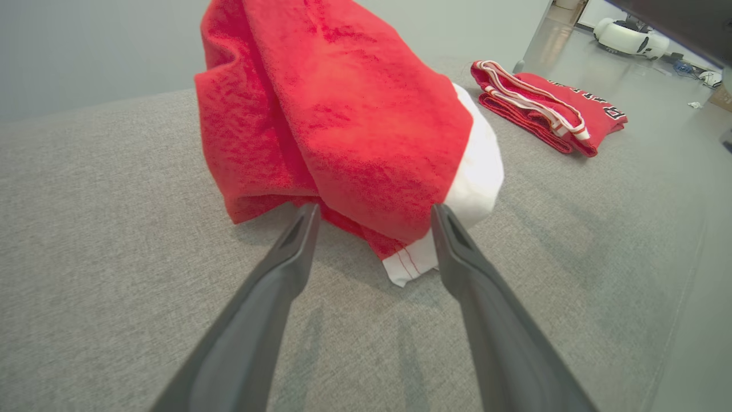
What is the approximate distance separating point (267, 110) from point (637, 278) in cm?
30.1

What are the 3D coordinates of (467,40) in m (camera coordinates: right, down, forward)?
(0.353, -0.541, 0.954)

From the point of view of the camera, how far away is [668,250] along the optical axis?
0.249 m

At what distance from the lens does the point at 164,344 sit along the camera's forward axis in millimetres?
126

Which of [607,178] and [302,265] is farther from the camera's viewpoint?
[607,178]

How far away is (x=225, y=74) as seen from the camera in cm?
11.9

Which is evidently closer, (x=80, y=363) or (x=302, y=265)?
(x=302, y=265)

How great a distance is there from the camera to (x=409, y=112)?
0.127m

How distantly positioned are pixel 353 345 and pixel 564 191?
0.835ft

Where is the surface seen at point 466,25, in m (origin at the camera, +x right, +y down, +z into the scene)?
(0.334, -0.569, 0.910)

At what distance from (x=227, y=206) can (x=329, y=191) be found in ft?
0.224

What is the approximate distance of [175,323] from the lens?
0.437 feet

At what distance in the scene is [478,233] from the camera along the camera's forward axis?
0.685 feet

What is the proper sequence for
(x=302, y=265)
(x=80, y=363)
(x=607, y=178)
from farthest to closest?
1. (x=607, y=178)
2. (x=80, y=363)
3. (x=302, y=265)

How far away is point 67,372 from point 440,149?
18.8 cm

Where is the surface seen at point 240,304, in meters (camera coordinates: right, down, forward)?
(-0.030, 0.026, 0.066)

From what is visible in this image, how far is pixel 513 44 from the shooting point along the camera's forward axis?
43.21 inches

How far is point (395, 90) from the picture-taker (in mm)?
131

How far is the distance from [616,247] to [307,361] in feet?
0.877

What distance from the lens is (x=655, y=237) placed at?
0.256 meters

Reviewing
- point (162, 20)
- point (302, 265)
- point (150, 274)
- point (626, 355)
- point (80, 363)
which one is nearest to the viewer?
point (302, 265)

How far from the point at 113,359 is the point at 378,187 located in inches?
5.58

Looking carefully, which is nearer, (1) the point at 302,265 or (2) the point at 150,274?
(1) the point at 302,265
